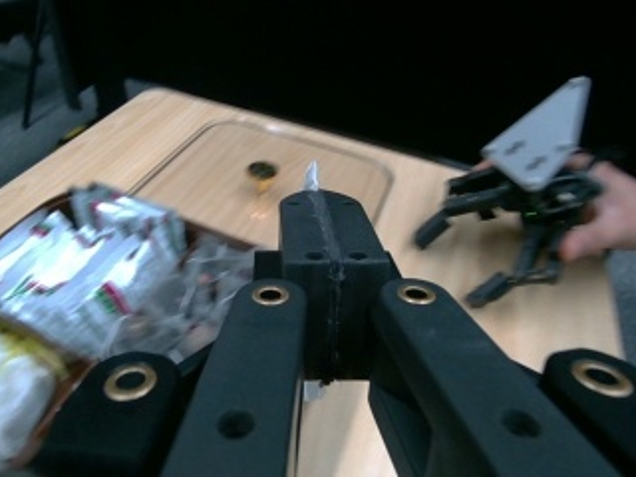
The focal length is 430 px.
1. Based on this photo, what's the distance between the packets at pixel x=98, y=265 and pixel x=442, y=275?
29.7 centimetres
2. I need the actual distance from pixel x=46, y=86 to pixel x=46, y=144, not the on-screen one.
48.6 centimetres
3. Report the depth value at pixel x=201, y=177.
47.6 centimetres
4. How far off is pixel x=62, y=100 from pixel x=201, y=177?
174.9 centimetres
